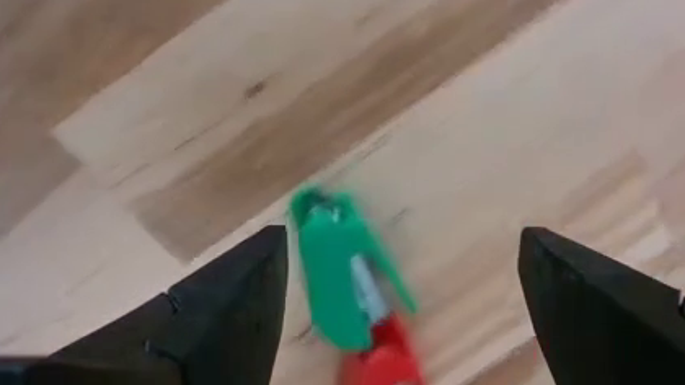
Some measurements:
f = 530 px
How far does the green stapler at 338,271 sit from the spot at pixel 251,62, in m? 0.051 metres
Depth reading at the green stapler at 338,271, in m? 0.124 metres
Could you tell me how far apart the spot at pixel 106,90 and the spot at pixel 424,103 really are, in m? 0.071 metres
